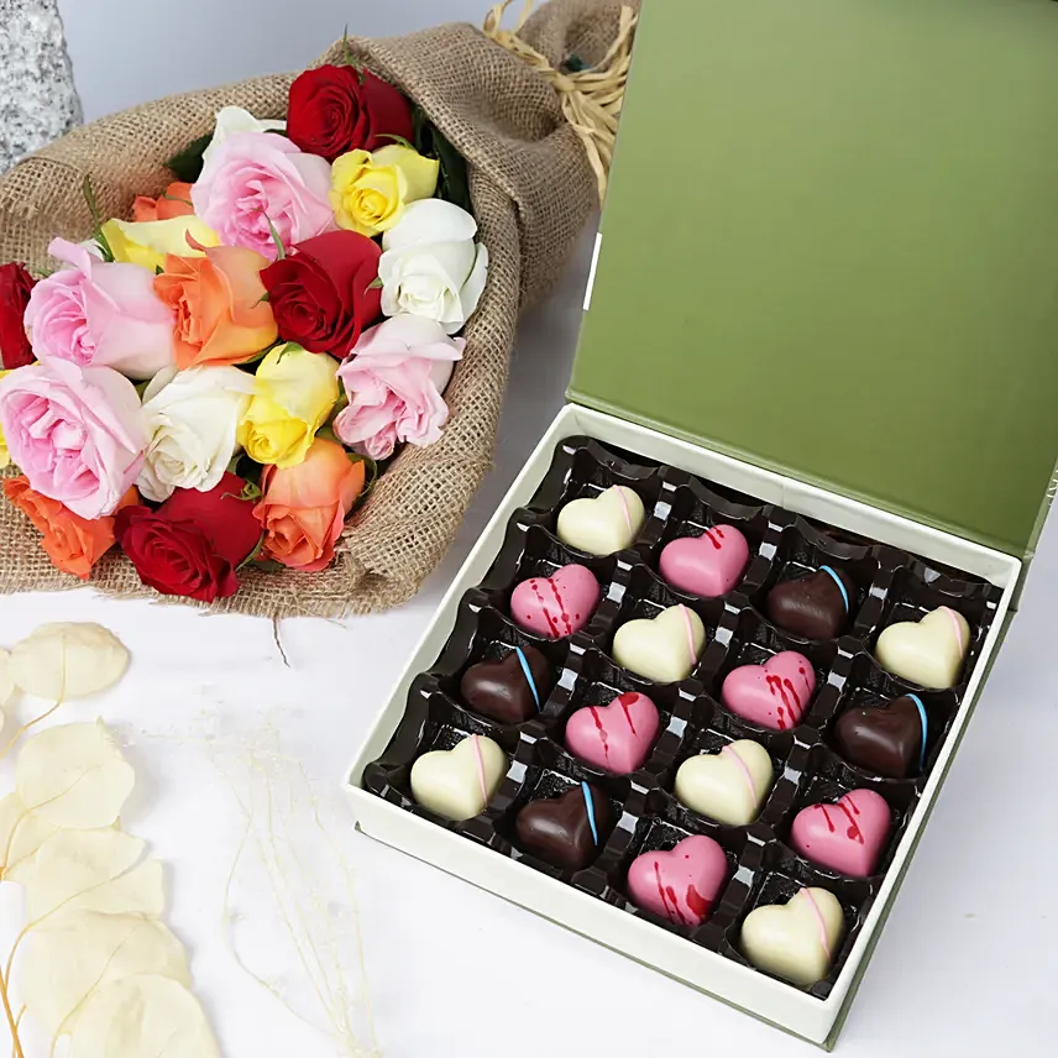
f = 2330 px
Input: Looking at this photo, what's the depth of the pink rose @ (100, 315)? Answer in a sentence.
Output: The pink rose @ (100, 315) appears at a camera distance of 76.8 cm.
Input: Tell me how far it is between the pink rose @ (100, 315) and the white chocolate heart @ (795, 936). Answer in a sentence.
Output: As the crow flies, the pink rose @ (100, 315) to the white chocolate heart @ (795, 936) is 30.2 cm.
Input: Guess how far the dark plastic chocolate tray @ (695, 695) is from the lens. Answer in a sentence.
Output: The estimated depth of the dark plastic chocolate tray @ (695, 695) from the camera is 73.6 cm.
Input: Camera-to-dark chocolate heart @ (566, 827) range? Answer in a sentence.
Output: The z-distance from the camera to the dark chocolate heart @ (566, 827) is 70.6 cm.
